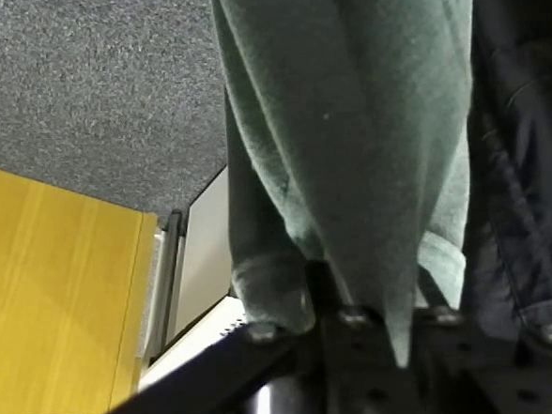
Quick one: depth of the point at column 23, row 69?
roughly 205 centimeters
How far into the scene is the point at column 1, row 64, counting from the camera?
roughly 203 centimeters
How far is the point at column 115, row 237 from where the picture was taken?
roughly 242 centimeters
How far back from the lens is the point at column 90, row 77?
roughly 205 centimeters
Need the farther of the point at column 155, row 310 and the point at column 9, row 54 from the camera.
the point at column 155, row 310
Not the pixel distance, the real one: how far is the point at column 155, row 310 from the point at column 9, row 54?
roughly 94 centimeters
